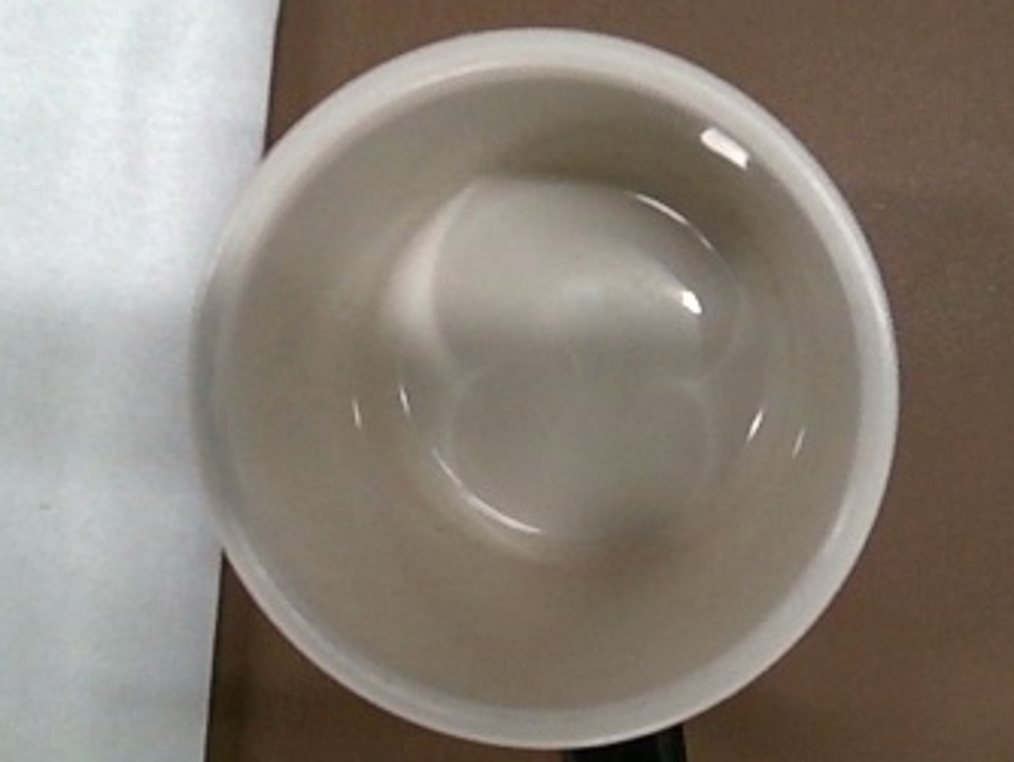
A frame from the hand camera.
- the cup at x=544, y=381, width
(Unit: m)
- ~0.102 meters
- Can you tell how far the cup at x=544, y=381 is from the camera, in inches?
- ~9.4 inches
